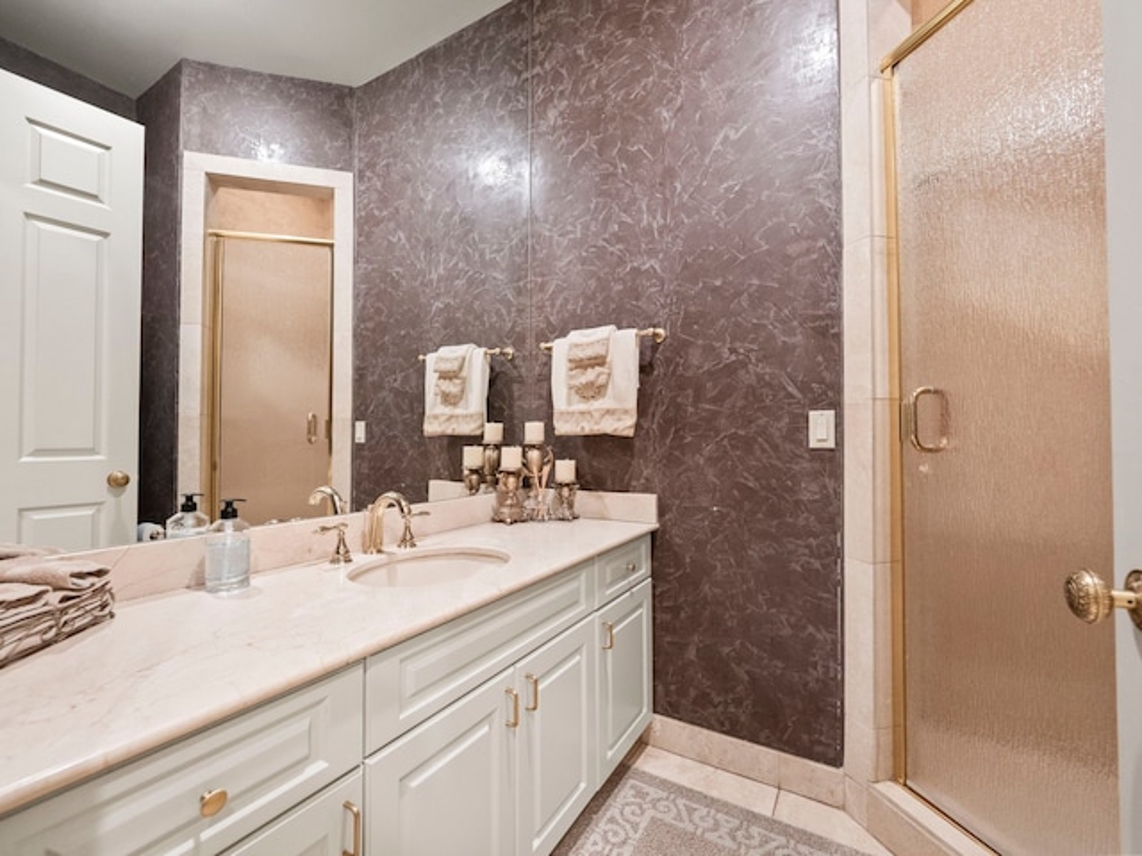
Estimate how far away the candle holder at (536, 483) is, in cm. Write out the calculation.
Endpoints: (538, 446), (536, 521)
Physical size ≈ 27.6 cm
Size in the image = √((538 − 536)² + (521 − 446)²) = 75 px
Focal length ≈ 530 px
Depth = focal length × physical size ÷ size in the image = 530 × 27.6 ÷ 75 = 195.0 cm
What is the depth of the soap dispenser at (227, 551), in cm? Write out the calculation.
Endpoints: (226, 498), (226, 592)
Physical size ≈ 18.5 cm
Size in the image = 592 − 498 = 94 px
Depth = focal length × physical size ÷ size in the image = 530 × 18.5 ÷ 94 = 104.3 cm
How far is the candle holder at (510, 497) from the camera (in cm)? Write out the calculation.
Endpoints: (508, 471), (508, 524)
Physical size ≈ 18.9 cm
Size in the image = 524 − 471 = 53 px
Depth = focal length × physical size ÷ size in the image = 530 × 18.9 ÷ 53 = 189.0 cm
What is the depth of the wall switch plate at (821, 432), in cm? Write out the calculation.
Endpoints: (821, 409), (821, 450)
Physical size ≈ 12.1 cm
Size in the image = 450 − 409 = 41 px
Depth = focal length × physical size ÷ size in the image = 530 × 12.1 ÷ 41 = 156.4 cm
